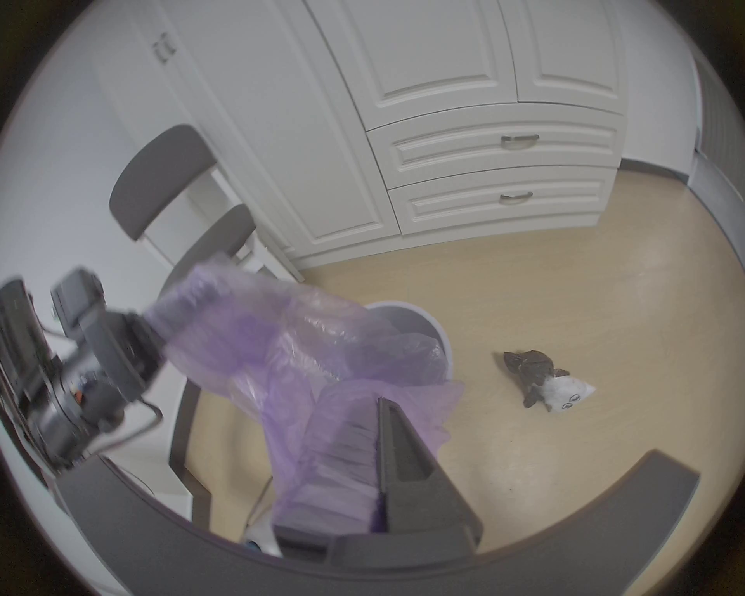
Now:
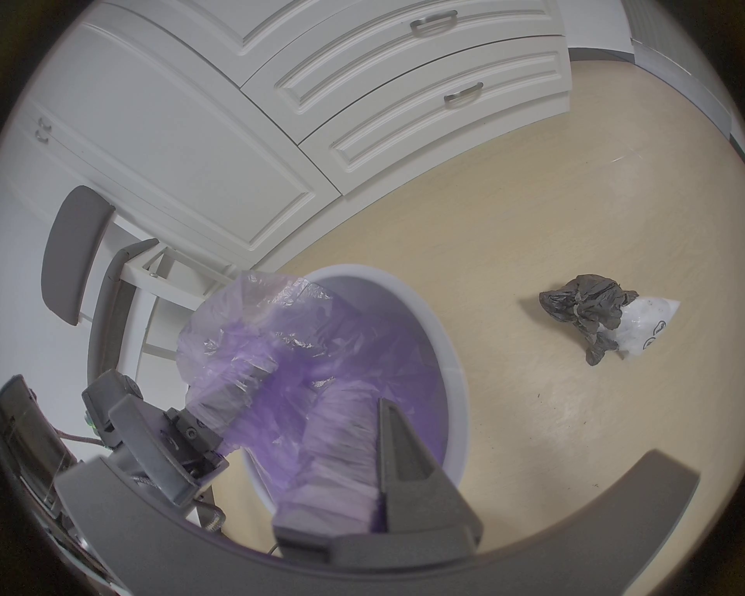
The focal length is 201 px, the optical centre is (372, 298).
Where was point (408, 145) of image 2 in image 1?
[461, 218]
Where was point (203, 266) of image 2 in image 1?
[269, 239]
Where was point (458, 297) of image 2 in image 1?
[456, 338]
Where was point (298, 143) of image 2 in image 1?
[388, 189]
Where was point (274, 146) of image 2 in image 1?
[371, 183]
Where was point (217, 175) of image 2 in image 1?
[318, 183]
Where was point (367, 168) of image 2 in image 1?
[427, 224]
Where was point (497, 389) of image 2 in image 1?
[462, 401]
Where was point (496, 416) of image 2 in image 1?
[456, 417]
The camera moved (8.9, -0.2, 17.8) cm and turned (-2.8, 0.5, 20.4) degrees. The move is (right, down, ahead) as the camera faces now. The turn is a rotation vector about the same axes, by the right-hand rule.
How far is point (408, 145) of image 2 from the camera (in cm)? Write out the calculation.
Same point in image 1: (461, 218)
Lens distortion: too large to triangulate
Depth by eye ≈ 42.5 cm
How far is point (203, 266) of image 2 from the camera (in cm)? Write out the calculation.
Same point in image 1: (269, 239)
Lens distortion: too large to triangulate
Depth by eye ≈ 55.7 cm
